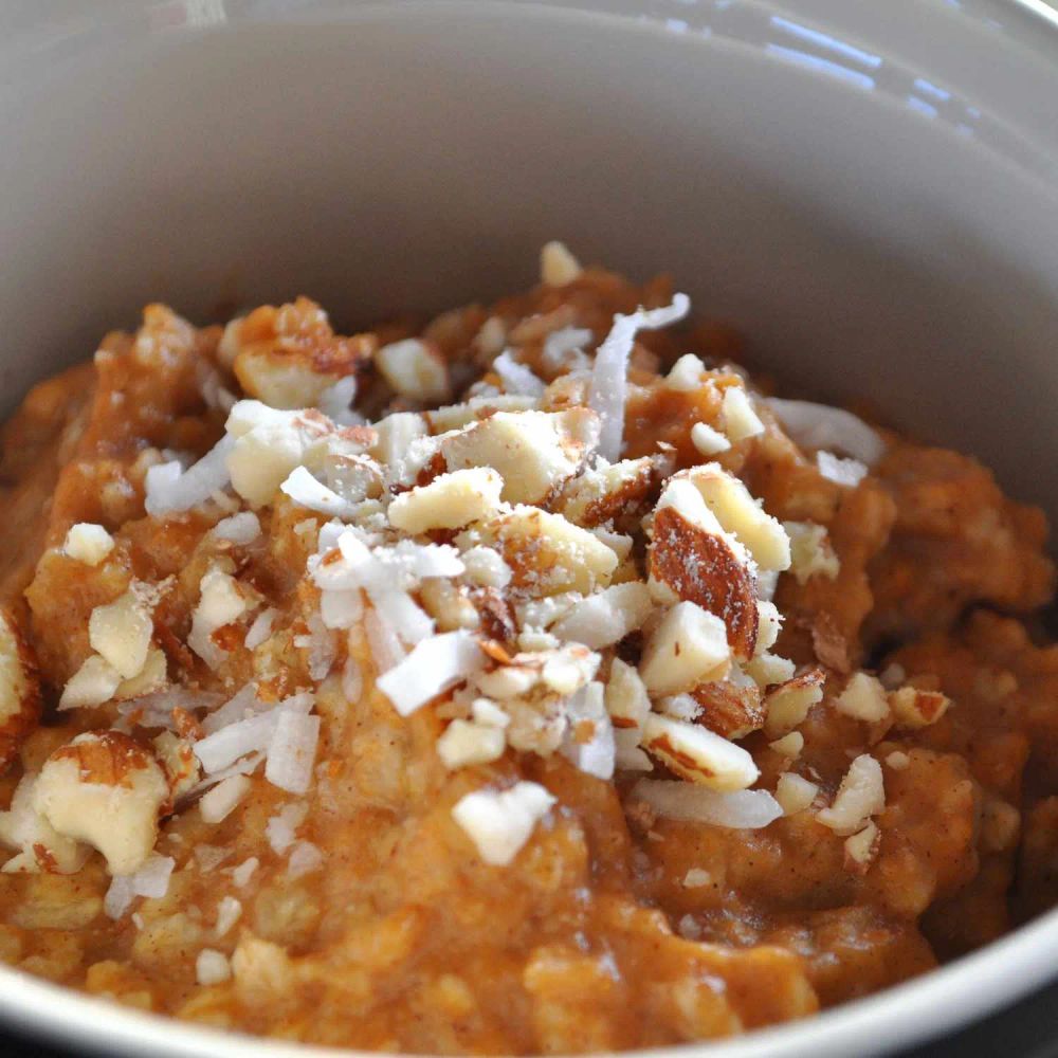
Input: Let me know the depth of the white coconut flake @ (618, 368). Give it in cm.
Output: 17.5
